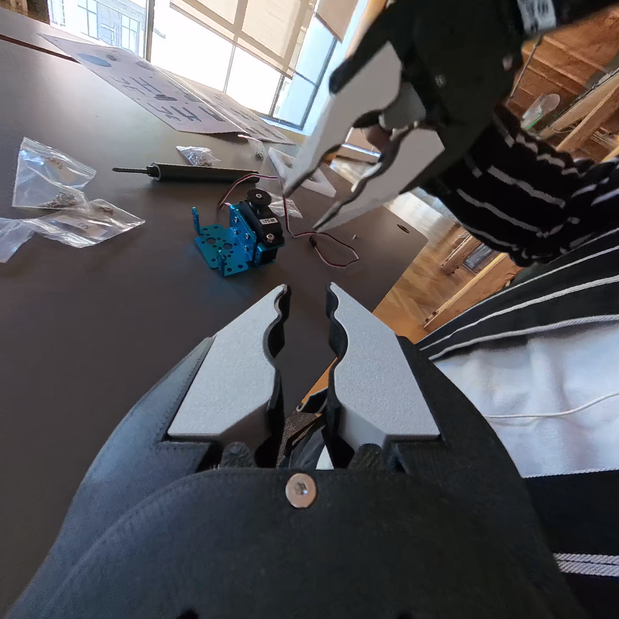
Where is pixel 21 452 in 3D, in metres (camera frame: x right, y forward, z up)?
(-0.106, 0.096, -0.053)

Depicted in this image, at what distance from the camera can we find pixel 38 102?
269 millimetres

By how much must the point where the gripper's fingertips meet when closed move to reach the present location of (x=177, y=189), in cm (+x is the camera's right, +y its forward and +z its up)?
(-13.8, 12.1, 11.3)

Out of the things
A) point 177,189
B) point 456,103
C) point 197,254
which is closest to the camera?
point 456,103

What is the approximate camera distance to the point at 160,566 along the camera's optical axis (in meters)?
0.04

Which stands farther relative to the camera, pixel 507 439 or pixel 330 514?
pixel 507 439

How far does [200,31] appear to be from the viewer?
3.24 meters

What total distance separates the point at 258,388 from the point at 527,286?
0.754 ft

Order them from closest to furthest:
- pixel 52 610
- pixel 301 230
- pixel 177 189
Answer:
pixel 52 610
pixel 177 189
pixel 301 230

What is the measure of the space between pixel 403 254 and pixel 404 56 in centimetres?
34.2

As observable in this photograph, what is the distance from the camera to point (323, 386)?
191 millimetres

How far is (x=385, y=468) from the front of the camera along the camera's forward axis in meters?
0.06

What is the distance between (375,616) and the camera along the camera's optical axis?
0.04 meters

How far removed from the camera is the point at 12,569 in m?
0.08

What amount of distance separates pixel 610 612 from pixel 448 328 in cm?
18.2

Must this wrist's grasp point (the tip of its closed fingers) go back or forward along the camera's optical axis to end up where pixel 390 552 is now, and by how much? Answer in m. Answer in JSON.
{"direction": "back", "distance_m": 0.110}

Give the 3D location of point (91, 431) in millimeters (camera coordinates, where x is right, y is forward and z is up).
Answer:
(-92, 109, -51)

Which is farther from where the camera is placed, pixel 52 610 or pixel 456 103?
pixel 456 103

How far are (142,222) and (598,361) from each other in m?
0.32

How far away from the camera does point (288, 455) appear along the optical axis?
14.6 centimetres

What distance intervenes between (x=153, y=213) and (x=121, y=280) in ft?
0.30

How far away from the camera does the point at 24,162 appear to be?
0.18 meters

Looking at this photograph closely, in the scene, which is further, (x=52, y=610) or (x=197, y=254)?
(x=197, y=254)

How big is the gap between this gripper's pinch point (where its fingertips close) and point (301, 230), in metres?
0.21

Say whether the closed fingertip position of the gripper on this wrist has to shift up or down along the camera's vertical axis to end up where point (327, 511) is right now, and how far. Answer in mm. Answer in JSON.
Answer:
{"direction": "down", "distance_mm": 51}

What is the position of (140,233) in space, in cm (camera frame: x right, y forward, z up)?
(-13.3, 20.4, 6.0)

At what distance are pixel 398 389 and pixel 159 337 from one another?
137 millimetres
